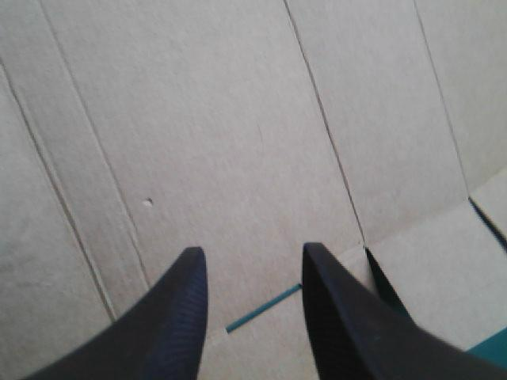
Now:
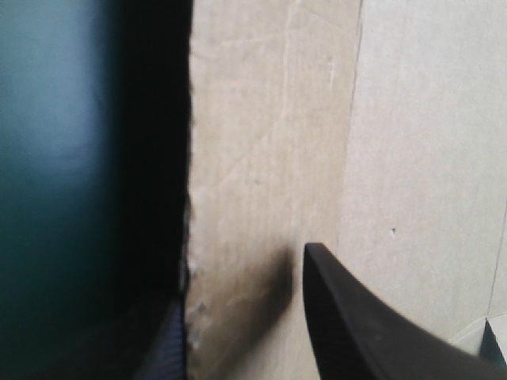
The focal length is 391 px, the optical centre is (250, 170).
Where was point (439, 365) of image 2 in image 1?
on the gripper
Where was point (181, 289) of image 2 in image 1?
on the gripper
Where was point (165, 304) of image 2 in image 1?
on the gripper
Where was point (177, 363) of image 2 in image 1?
on the gripper
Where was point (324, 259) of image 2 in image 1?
on the gripper
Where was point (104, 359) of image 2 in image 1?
on the gripper
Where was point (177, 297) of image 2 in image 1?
on the gripper
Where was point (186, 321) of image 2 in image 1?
on the gripper
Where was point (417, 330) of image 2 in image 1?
on the gripper
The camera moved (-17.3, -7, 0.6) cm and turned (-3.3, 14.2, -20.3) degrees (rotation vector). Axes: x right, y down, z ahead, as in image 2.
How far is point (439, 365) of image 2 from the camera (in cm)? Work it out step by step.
Same point in image 1: it moves with the camera, so can't triangulate
Estimated depth ≈ 5.9 cm
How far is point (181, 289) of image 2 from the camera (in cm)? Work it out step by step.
Same point in image 1: it moves with the camera, so can't triangulate
Estimated depth ≈ 8.9 cm
